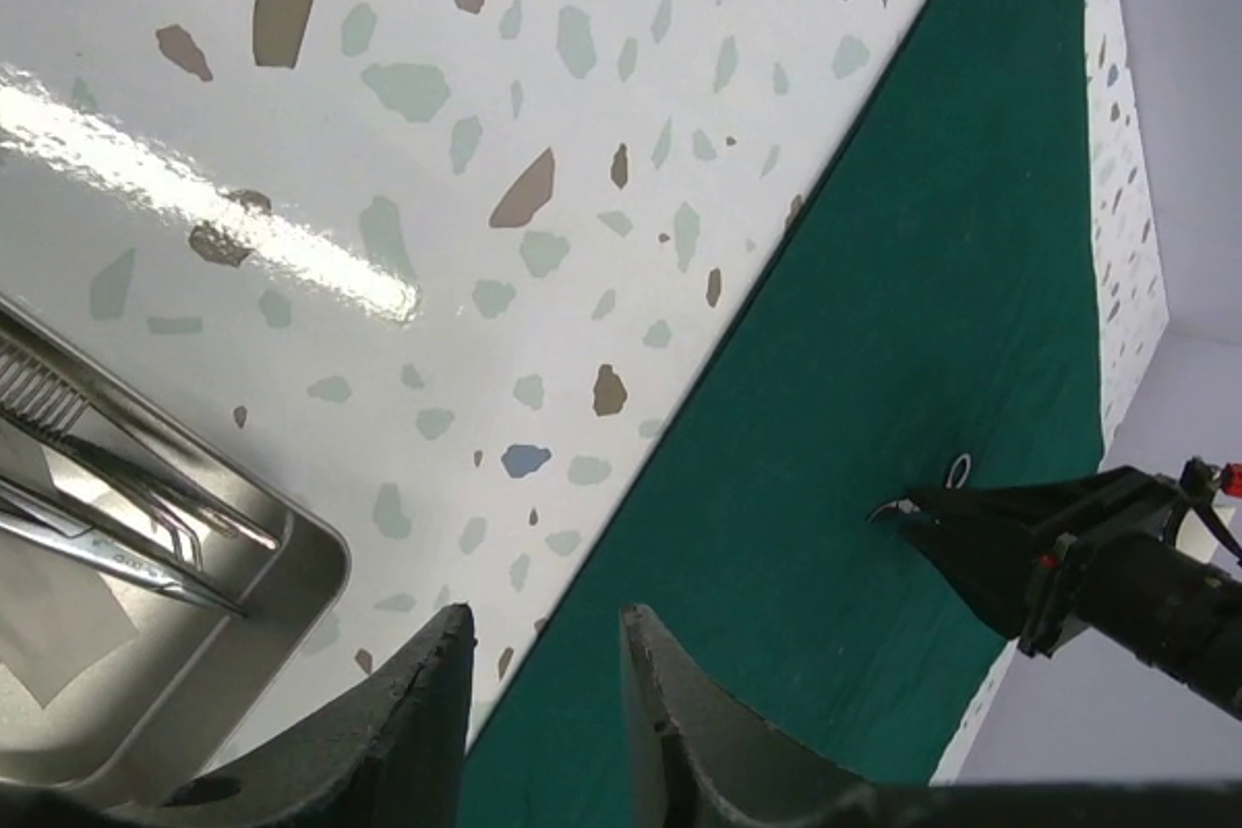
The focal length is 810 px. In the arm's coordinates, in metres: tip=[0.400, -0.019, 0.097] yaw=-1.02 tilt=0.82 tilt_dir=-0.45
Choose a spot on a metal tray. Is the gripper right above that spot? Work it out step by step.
Metal tray: at (139, 721)
Where the gripper would land: (331, 469)
Gap right in the image ≈ -0.056 m
Gap up in the image ≈ -0.049 m
Image right, in the arm's axes = (cos(yaw), sin(yaw)) = (cos(-1.02), sin(-1.02)) = (0.523, -0.852)
Image up, in the arm's axes = (-sin(yaw), cos(yaw)) = (0.852, 0.523)
Move = gap right * image right + gap up * image up = -0.056 * (0.523, -0.852) + (-0.049) * (0.852, 0.523) = (-0.071, 0.022) m
New position = tip + move = (0.400, -0.019) + (-0.071, 0.022) = (0.329, 0.003) m
Length of the move = sqrt((-0.071)^2 + 0.022^2) = 0.074 m
Lined up (within 0.02 m)? 0.074 >= 0.02, so no
